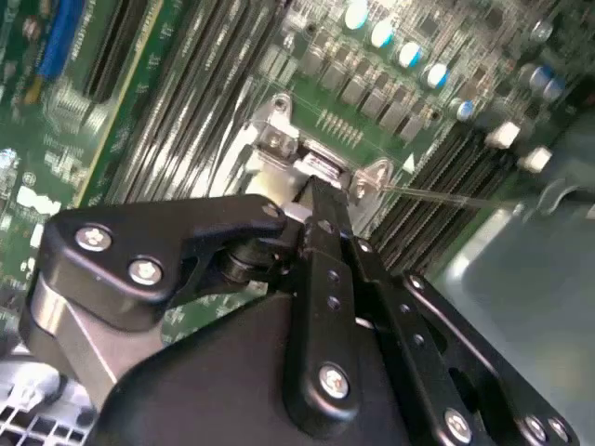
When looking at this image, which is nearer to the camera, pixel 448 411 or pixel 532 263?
pixel 448 411

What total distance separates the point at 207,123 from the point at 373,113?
0.074 meters

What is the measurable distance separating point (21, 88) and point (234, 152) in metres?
0.093

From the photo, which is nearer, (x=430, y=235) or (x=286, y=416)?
(x=286, y=416)

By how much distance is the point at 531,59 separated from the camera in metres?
0.160

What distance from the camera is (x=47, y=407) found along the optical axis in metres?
0.243

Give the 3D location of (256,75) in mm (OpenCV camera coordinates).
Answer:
(-17, -62, 157)

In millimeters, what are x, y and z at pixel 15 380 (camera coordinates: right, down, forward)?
(-187, 107, 242)

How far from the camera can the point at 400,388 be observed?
0.077m

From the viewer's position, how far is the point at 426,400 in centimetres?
7.0

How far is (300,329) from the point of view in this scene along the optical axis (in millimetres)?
75

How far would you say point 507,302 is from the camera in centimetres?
16.2

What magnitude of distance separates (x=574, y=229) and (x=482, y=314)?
53 millimetres

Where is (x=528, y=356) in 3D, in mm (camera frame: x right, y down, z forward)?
(90, 53, 141)

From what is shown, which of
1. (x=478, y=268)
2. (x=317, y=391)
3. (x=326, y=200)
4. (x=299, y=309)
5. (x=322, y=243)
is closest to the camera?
(x=317, y=391)

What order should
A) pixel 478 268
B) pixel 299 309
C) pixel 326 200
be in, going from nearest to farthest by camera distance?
pixel 299 309
pixel 326 200
pixel 478 268

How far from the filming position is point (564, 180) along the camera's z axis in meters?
0.163

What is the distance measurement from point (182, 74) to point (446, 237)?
0.151 m

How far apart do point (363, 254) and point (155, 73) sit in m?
0.109

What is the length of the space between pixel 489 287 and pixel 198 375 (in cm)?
15.7

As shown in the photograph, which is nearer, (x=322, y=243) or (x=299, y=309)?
(x=299, y=309)

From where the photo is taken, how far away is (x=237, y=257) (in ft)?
0.364

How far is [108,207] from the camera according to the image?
8.1 centimetres
